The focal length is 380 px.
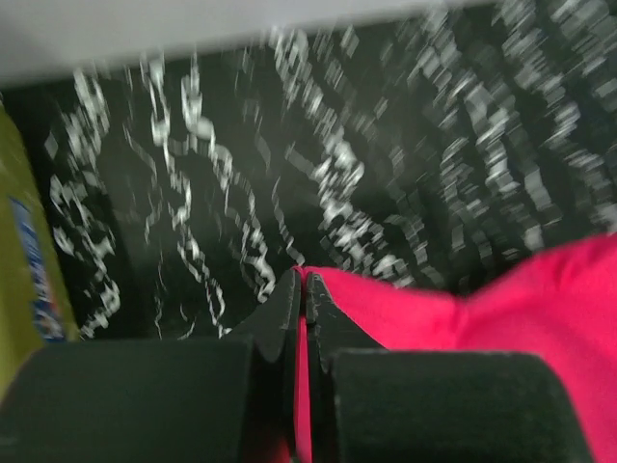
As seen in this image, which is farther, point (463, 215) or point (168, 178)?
point (463, 215)

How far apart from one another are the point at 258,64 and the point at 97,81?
0.184m

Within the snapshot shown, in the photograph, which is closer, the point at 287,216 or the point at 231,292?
the point at 231,292

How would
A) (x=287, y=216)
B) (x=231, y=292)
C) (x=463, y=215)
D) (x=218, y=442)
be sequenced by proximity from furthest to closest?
(x=463, y=215) > (x=287, y=216) > (x=231, y=292) > (x=218, y=442)

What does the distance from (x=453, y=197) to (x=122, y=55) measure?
16.49 inches

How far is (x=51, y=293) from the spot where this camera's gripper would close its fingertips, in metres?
0.256

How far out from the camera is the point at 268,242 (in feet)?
1.323

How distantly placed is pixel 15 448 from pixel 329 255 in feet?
1.257

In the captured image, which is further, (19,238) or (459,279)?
(459,279)

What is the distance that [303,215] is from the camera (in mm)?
417

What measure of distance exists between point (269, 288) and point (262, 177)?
0.406ft

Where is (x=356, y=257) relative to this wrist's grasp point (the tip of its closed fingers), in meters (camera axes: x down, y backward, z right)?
(0.005, -0.265, 0.053)

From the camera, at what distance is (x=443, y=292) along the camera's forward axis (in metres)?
0.419

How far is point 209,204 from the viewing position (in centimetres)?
40.4

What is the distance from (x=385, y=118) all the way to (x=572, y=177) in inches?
10.23

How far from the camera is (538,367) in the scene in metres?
0.034

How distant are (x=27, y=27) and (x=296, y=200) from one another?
0.307 metres

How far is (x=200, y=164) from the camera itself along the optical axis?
413 mm

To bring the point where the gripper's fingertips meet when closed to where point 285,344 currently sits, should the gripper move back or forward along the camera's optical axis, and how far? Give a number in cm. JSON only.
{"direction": "back", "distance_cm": 7.0}

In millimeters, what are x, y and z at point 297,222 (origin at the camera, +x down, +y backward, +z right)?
(-14, -414, -14)

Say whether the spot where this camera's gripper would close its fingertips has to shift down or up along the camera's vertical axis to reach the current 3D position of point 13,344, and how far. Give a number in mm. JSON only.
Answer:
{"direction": "down", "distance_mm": 44}

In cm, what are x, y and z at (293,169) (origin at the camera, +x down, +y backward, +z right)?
(-7.5, -42.9, -1.9)

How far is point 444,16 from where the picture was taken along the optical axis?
522mm

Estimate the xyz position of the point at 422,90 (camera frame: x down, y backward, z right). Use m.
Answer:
(-0.188, -0.484, 0.146)

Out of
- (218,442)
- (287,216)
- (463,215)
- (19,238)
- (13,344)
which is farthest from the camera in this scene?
(463,215)

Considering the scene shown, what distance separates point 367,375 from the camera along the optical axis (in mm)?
33

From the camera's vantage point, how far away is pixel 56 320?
0.288 metres
